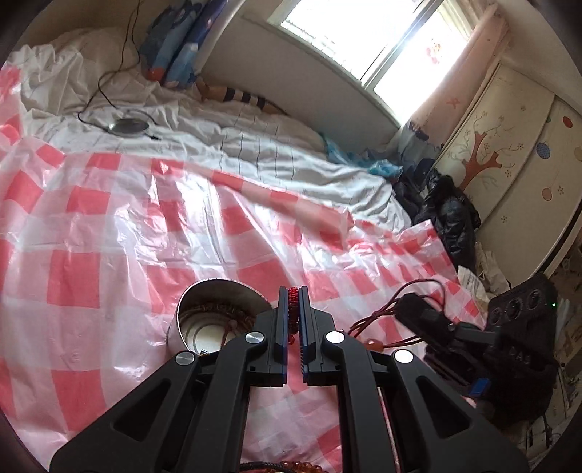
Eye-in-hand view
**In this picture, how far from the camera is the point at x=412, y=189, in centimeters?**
108.3 centimeters or so.

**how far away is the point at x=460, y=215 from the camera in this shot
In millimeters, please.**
Close to 777 millimeters.

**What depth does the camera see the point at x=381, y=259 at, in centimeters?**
Its depth is about 52.5 centimeters.

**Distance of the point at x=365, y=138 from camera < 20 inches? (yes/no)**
No.

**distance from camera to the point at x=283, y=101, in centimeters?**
About 89.3 centimeters.

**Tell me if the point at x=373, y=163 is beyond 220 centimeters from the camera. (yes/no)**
No.

